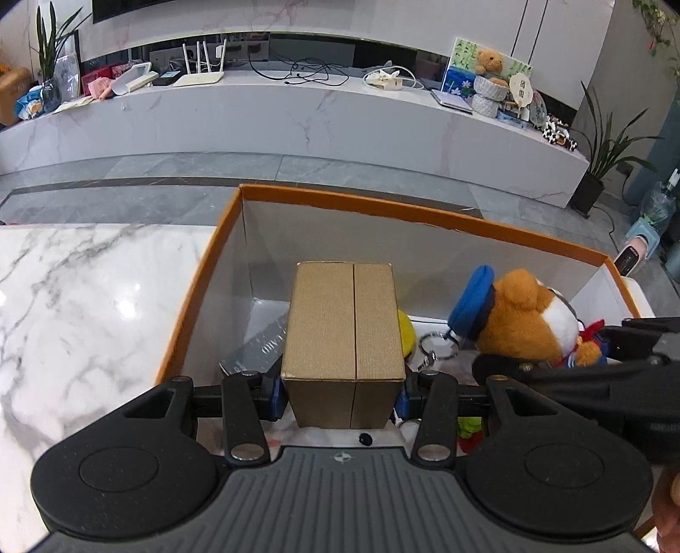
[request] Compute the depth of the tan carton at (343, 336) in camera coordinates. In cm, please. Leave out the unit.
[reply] 10.2
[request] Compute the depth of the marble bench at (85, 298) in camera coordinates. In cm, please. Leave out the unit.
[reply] 23.5
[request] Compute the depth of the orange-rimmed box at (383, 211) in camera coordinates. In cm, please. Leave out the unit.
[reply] 18.6
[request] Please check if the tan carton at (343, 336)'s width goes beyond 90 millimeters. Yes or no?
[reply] No
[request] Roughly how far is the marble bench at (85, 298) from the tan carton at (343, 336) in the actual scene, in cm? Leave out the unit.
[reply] 28.3
